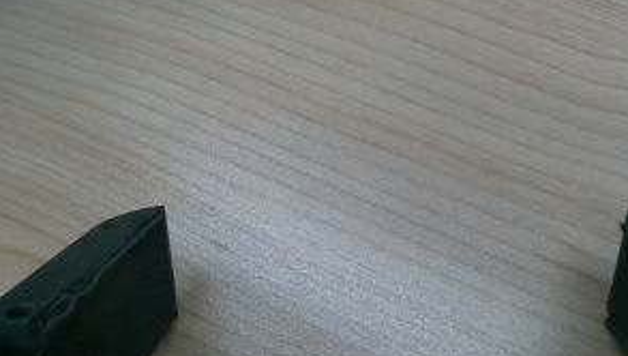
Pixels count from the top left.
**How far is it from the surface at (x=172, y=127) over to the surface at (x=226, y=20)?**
About 3.9 cm

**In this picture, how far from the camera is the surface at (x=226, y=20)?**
About 13.9 cm

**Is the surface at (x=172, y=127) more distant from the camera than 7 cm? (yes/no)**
Yes

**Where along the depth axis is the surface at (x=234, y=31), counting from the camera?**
About 13.6 cm

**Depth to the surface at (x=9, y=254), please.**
About 10.8 cm

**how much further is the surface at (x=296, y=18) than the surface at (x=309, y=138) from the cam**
About 2.1 cm

